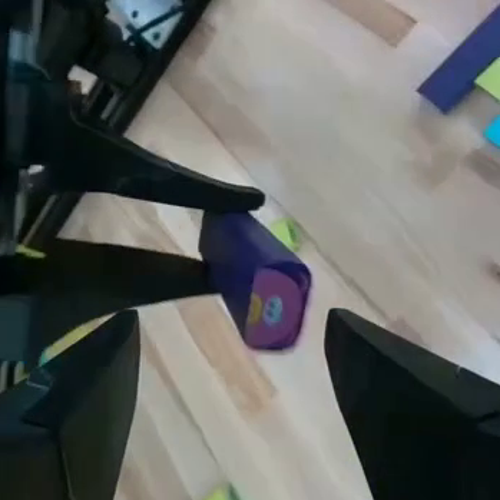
Depth aside, aligning with the dark purple block at (257, 272) needs a move of 0.3 cm to the right and 1.3 cm up.
Only counting the approach direction, the dark purple block at (257, 272) is forward of the fingertip plane by 0.5 cm.
